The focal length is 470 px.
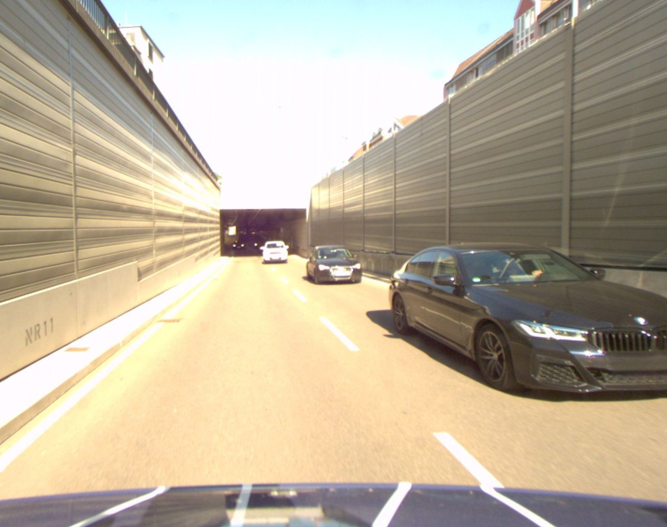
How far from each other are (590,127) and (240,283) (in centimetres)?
1410

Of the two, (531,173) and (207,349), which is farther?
(531,173)

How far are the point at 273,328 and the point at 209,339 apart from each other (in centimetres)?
150

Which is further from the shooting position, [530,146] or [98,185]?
[530,146]

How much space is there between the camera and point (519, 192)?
10522 millimetres

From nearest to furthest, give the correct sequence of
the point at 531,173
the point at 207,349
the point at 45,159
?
the point at 45,159 < the point at 207,349 < the point at 531,173

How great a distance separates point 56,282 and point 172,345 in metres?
2.30

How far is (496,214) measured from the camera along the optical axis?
11.4 m

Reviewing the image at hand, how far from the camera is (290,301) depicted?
44.3 ft

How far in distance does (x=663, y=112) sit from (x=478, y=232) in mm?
5381

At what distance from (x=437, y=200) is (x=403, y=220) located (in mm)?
3148

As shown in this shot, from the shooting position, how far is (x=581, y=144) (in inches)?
342

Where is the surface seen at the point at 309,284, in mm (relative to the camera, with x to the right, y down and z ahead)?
(-1158, 827, 18653)

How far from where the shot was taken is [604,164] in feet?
27.0

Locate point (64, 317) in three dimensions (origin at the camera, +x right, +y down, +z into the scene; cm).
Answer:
(-391, 80, 616)

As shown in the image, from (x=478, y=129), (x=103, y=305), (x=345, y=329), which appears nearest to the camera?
(x=103, y=305)

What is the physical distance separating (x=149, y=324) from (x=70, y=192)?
343cm

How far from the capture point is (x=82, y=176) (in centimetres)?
702

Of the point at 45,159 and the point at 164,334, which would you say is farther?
the point at 164,334

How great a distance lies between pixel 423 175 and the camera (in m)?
15.8

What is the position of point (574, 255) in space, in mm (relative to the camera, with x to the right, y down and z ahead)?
(3989, -148, 8983)

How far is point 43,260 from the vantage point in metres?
5.60

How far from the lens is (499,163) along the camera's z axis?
36.9ft
